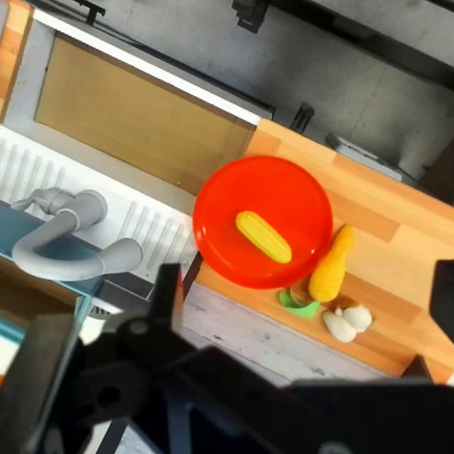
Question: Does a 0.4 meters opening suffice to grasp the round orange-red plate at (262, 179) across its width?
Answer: yes

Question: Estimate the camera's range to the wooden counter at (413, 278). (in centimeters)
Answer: Depth: 63.4 centimeters.

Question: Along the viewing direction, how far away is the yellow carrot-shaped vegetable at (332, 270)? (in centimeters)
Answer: That's 61.1 centimeters.

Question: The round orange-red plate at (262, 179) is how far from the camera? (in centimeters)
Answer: About 61.1 centimeters.

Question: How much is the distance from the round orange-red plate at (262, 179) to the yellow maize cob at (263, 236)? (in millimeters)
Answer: Close to 77 millimeters.

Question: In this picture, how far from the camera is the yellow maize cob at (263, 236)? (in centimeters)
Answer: It's 62.0 centimeters away.

